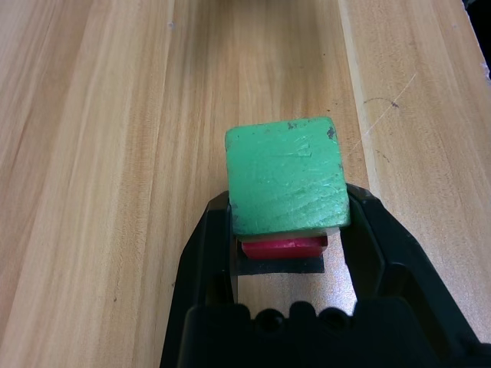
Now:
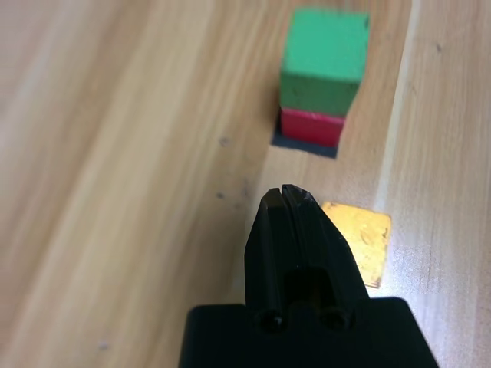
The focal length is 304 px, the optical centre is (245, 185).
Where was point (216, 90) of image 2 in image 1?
[153, 216]
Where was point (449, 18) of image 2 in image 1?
[392, 68]
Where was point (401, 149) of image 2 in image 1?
hidden
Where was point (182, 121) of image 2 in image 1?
[119, 270]
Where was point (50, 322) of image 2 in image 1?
out of view
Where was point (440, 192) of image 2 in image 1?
[464, 281]
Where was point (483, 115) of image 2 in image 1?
[472, 169]
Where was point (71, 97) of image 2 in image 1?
out of view
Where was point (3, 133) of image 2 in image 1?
out of view
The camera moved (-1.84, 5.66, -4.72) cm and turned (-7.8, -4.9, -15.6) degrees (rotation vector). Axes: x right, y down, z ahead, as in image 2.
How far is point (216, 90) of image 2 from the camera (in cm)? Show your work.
Same point in image 1: (153, 216)
Lens distortion: small
Without the rotation = (153, 216) rotated by (7.8, 4.9, 15.6) degrees = (181, 153)
Shift in y = 153 − 90 = 63 px
Pixels from centre = 153 − 185 = -32 px
Depth = (focal length × move down − pixels from centre × move ahead) / shift = (304 × 5.66 − (-32) × (-4.72)) / 63 = (1720.64 − 151.04) / 63 = 1569.6 / 63 = 24.9 cm
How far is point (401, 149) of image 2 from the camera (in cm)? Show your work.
Same point in image 1: hidden, so can't triangulate
Depth by eye ≈ 21.5 cm
